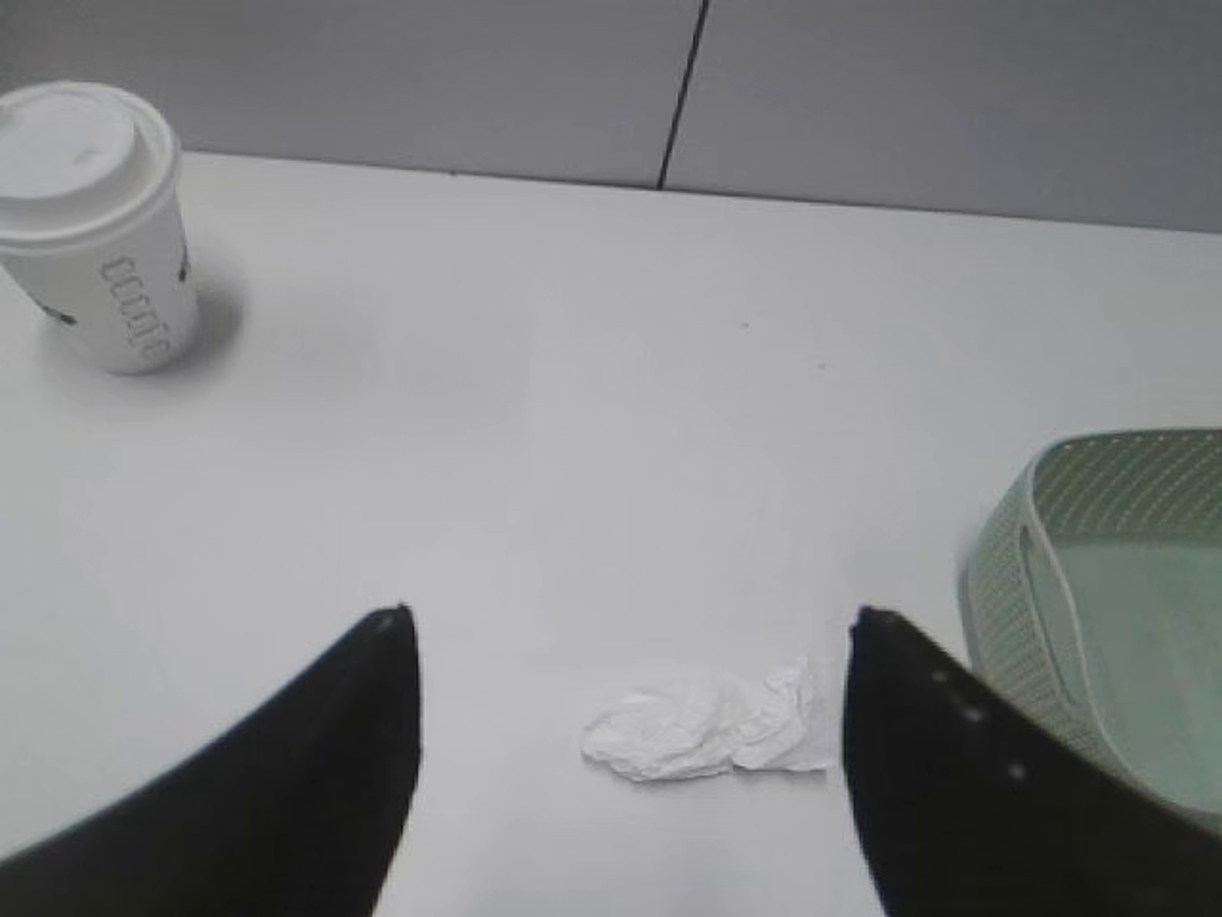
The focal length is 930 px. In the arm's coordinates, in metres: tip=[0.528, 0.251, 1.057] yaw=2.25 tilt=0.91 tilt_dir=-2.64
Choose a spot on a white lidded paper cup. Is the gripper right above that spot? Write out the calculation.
White lidded paper cup: at (100, 226)
Spot straight below the gripper: (453, 888)
Offset right in the image ≈ -0.163 m
Offset up in the image ≈ 0.218 m
Image right, in the arm's axes = (cos(yaw), sin(yaw)) = (cos(2.25), sin(2.25)) = (-0.628, 0.778)
Image up, in the arm's axes = (-sin(yaw), cos(yaw)) = (-0.778, -0.628)
Move = offset right × image right + offset up × image up = -0.163 × (-0.628, 0.778) + 0.218 × (-0.778, -0.628) = (-0.067, -0.264) m
Goal = tip + move = (0.528, 0.251) + (-0.067, -0.264) = (0.461, -0.013) m
Distance to move = √((-0.067)² + (-0.264)²) = 0.272 m
Lined up (within 0.02 m)? 0.272 ≥ 0.02, so no
